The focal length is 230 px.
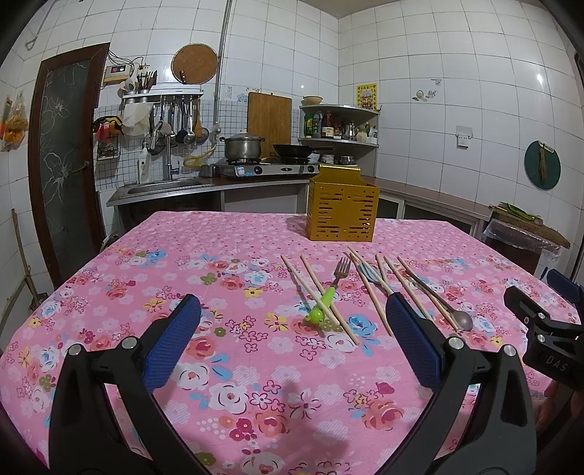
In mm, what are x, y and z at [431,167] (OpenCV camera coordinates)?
(1142, -532, 1537)

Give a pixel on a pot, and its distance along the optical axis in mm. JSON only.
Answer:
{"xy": [244, 146], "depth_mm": 1324}

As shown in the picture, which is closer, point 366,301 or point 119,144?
point 366,301

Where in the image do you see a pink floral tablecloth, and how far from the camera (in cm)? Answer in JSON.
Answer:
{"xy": [226, 263], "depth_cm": 37.2}

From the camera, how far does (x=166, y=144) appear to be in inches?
49.20

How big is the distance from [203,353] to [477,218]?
128.5 cm

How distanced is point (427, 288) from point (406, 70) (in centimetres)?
206.1

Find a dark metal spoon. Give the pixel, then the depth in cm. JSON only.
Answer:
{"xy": [463, 320], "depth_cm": 23.3}

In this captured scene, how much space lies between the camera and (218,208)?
3.886ft

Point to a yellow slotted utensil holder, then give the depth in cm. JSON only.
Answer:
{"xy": [341, 205], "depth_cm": 47.8}

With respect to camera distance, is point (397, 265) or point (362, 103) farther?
point (362, 103)

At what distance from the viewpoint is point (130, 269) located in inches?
12.34

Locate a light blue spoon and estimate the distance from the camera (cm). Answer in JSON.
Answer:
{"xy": [371, 275], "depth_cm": 35.0}

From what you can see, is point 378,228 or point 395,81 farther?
point 395,81

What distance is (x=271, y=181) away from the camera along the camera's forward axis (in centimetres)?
132.0

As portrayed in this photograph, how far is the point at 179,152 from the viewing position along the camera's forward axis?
54.53 inches

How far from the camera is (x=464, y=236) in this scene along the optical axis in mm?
583

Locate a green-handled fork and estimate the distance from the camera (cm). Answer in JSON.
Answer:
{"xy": [330, 289], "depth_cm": 30.1}

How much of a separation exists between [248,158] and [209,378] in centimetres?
135.8

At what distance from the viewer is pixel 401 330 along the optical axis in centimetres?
9.0

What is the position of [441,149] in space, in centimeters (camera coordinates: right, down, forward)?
(119.6, -66.5, 142.3)

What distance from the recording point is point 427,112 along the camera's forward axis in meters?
1.423

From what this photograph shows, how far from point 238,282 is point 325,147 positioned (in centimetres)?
201.3
